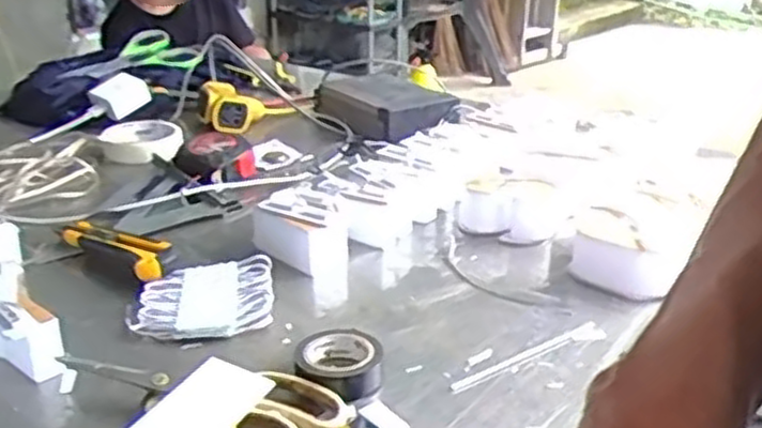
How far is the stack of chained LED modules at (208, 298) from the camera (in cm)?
63.5
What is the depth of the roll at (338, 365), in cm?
55.3
